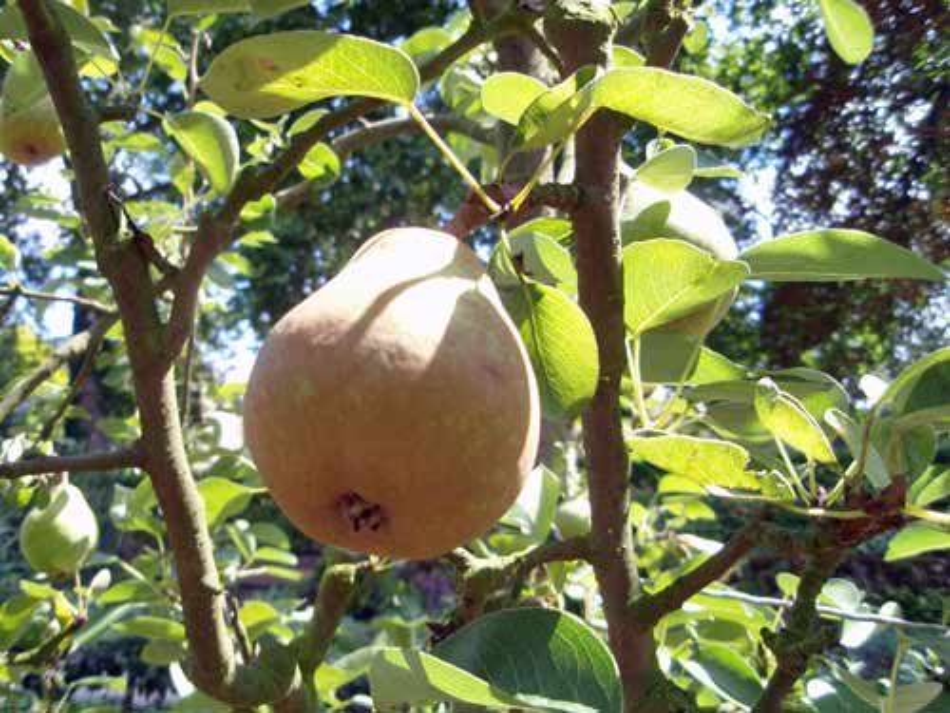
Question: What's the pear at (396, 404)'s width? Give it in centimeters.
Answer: Something like 8.1 cm.

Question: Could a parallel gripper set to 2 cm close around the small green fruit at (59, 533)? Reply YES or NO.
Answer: NO.

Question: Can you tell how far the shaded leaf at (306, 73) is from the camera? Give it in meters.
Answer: Looks like 0.442 m.

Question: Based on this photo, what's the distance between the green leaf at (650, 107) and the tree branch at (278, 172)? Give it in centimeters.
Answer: They're about 12.8 cm apart.

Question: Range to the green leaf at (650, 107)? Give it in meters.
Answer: Estimated at 0.432 m.

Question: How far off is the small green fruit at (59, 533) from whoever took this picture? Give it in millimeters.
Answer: I'd say 856 mm.

